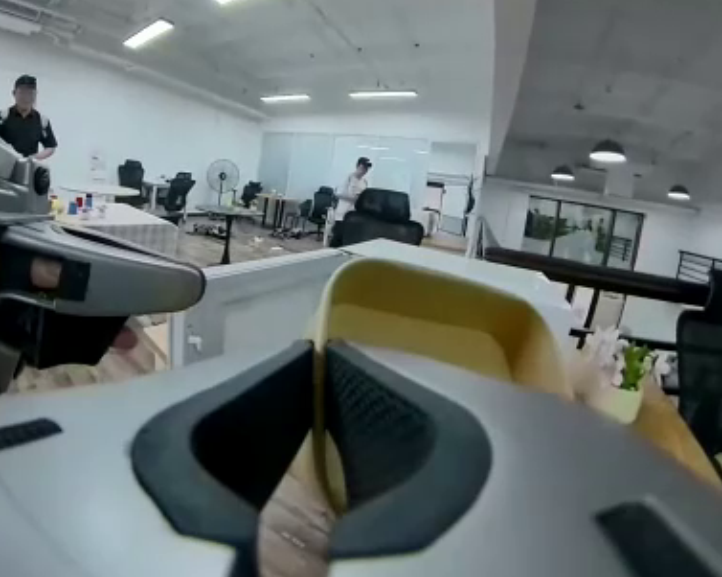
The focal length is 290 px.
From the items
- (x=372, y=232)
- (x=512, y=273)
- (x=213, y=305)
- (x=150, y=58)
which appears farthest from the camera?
(x=150, y=58)

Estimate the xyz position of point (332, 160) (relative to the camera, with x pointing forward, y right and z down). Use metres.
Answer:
(5.492, -0.555, -2.608)

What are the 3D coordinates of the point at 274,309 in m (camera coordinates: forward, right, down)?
(0.452, -0.134, 0.037)

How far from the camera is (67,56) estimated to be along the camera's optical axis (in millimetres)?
2166

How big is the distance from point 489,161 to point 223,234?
5046 mm

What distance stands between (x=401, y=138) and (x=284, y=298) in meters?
5.53

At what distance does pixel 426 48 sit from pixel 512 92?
2.78 m

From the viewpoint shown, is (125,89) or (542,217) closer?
(125,89)

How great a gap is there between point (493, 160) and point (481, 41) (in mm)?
2099

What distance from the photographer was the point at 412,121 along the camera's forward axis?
16.187 ft

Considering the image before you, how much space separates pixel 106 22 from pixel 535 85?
7209 mm

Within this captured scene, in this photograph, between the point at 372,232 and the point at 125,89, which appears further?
the point at 125,89

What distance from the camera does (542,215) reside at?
20.153ft

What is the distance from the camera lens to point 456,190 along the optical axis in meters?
5.33

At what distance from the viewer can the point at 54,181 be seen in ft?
9.67

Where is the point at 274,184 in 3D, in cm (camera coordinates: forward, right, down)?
(598.4, -193.0, -227.3)

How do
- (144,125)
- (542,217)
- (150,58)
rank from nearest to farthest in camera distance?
(150,58) → (144,125) → (542,217)

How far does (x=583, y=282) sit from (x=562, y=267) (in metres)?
0.10

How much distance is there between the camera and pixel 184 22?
2.84 m

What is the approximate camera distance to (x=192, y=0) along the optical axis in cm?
232.1

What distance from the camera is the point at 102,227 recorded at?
122.3 centimetres

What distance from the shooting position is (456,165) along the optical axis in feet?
16.81

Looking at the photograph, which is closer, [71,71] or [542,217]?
[71,71]
